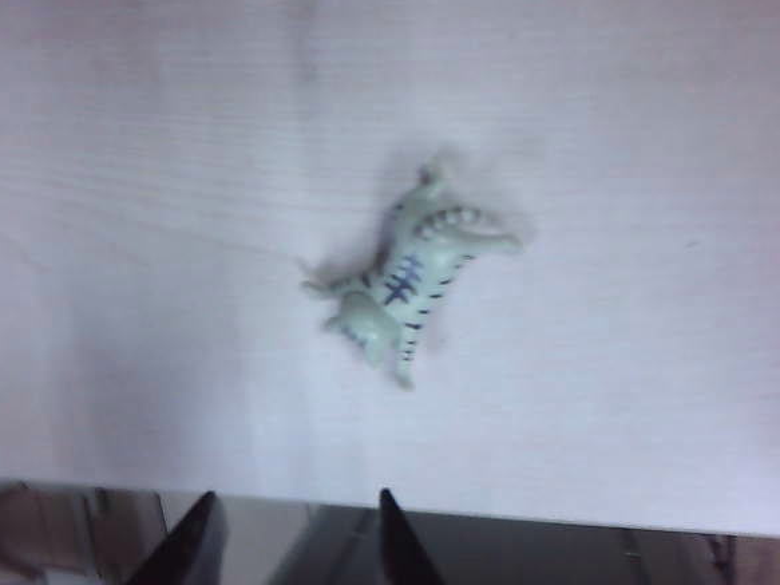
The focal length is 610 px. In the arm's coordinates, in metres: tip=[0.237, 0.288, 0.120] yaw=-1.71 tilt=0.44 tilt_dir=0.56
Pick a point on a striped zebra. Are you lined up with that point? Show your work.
Striped zebra: at (406, 284)
Spot straight below the gripper: (418, 331)
Error right in the image ≈ -0.002 m
Error up in the image ≈ 0.017 m
Image right, in the arm's axes = (cos(yaw), sin(yaw)) = (cos(-1.71), sin(-1.71)) = (-0.139, -0.990)
Image up, in the arm's axes = (-sin(yaw), cos(yaw)) = (0.990, -0.139)
Move = error right * image right + error up * image up = -0.002 * (-0.139, -0.990) + 0.017 * (0.990, -0.139) = (0.017, 0.000) m
Goal = tip + move = (0.237, 0.288) + (0.017, 0.000) = (0.254, 0.288) m
Distance to move = sqrt(0.017^2 + 0.000^2) = 0.017 m
Lined up (within 0.02 m)? 0.017 < 0.02, so yes
